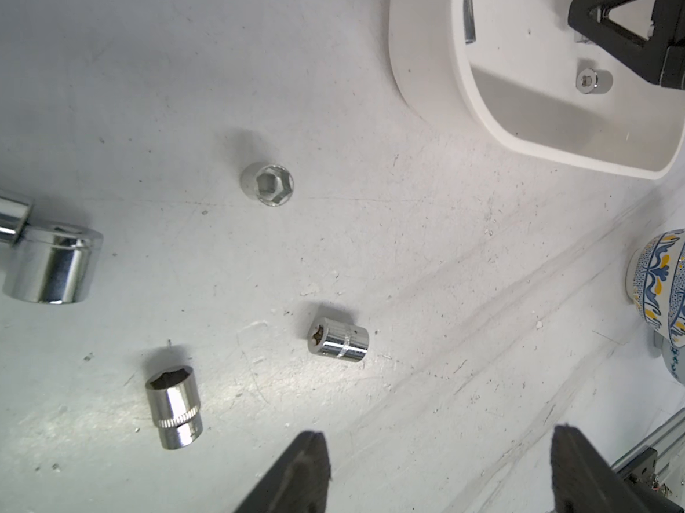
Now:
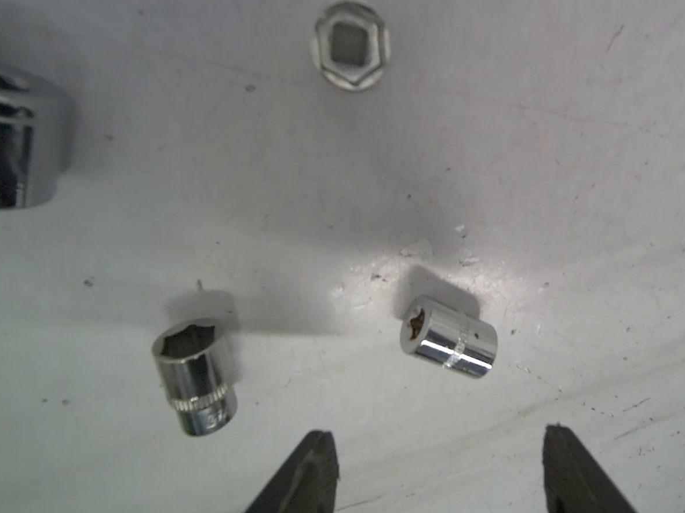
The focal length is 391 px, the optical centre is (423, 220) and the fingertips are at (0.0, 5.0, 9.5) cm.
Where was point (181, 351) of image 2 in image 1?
[167, 383]
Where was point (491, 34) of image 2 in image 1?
[335, 166]
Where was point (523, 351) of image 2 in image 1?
[384, 344]
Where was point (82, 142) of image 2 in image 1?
[99, 260]
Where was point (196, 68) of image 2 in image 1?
[173, 206]
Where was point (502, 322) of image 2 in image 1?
[368, 326]
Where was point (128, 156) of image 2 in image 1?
[126, 264]
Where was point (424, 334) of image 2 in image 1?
[324, 338]
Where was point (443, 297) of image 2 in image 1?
[331, 316]
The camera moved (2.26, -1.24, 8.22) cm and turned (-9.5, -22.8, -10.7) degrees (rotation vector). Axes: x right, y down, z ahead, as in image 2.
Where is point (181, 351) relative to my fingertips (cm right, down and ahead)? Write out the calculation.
Same point in image 1: (167, 383)
Lens distortion: small
With the camera's turn undone = (167, 383) rotated by (9.5, 22.8, 10.7) degrees = (342, 265)
Disparity in x = 342 − 181 = 161 px
Pixels from centre = 342 − 423 = -81 px
Depth = (focal length × move right − pixels from centre × move ahead) / disparity = (391 × 2.26 − (-81) × 8.22) / 161 = (883.66 − (-665.82)) / 161 = 1549.48 / 161 = 9.6 cm
Right of the camera ≈ -6.0 cm
Down from the camera ≈ 3.0 cm
From the fingertips = (right, down, depth) − fingertips = (-6.0, 3.0, 9.6) − (0.0, 5.0, 9.5) = (-6.0, -2.0, 0.1) cm
If I closed now, would that point be between the fingertips? no
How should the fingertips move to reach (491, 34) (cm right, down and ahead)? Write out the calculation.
Same point in image 1: (335, 166)
Lens distortion: small, but non-square pixels can throw off triangulation
Depth by eye ≈ 9.4 cm
Right of the camera ≈ 1.6 cm
Down from the camera ≈ -4.2 cm
From the fingertips = (right, down, depth) − fingertips = (1.6, -4.2, 9.4) − (0.0, 5.0, 9.5) = (1.6, -9.2, -0.1) cm
If I closed now, would that point be between the fingertips? no
